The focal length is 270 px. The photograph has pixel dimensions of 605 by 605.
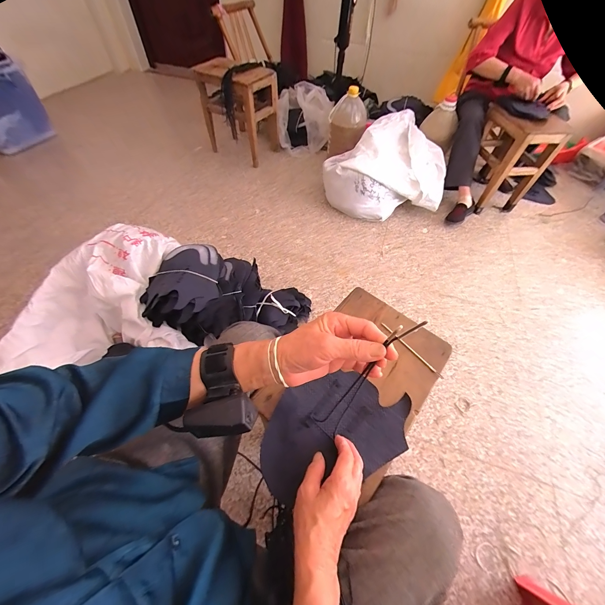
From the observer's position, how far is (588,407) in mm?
873

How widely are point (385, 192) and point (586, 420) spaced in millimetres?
1115

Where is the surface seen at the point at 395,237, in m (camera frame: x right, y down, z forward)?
(0.456, -0.320, 1.308)

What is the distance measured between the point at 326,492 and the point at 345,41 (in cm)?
188.8

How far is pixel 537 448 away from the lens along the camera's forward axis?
80.0 centimetres

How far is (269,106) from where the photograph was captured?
4.507 feet

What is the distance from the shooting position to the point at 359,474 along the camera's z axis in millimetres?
354

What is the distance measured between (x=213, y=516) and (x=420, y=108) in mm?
2177

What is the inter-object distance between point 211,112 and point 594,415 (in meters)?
2.013

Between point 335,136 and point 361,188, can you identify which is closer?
point 361,188

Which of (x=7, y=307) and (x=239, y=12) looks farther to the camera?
(x=239, y=12)

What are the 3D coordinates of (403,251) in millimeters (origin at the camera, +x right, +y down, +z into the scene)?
(477, -240, 1260)

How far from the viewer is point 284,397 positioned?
45.1 cm

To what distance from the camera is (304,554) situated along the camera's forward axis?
274mm

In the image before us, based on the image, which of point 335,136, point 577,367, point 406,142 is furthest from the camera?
point 335,136

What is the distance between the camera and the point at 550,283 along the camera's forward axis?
3.854 ft

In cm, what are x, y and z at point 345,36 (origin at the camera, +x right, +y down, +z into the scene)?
(21.9, -134.2, 135.1)

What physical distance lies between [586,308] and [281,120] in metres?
1.690

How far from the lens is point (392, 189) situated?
4.154 feet

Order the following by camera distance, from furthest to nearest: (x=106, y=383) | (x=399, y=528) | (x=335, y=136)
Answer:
1. (x=335, y=136)
2. (x=399, y=528)
3. (x=106, y=383)

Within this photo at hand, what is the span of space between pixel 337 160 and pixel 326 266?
0.565 metres

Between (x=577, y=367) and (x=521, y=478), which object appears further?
(x=577, y=367)

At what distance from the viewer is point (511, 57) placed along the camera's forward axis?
122.4cm
